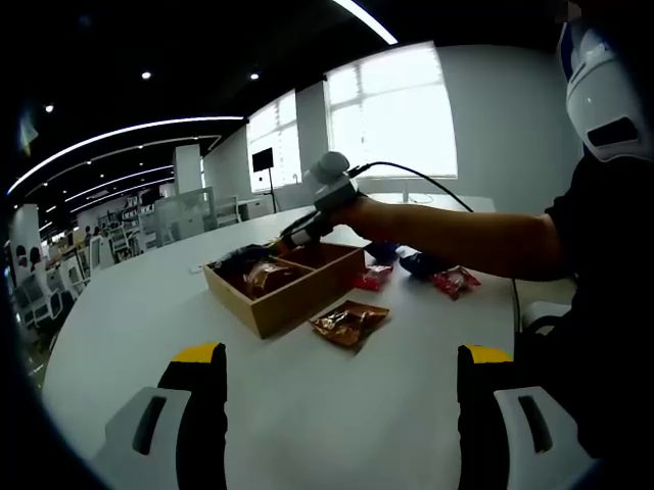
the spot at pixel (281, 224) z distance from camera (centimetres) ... 89
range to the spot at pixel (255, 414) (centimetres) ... 12
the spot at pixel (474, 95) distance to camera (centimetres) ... 147
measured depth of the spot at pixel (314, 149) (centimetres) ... 301
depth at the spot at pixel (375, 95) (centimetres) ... 219
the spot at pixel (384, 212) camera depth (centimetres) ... 31
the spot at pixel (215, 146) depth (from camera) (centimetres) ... 501
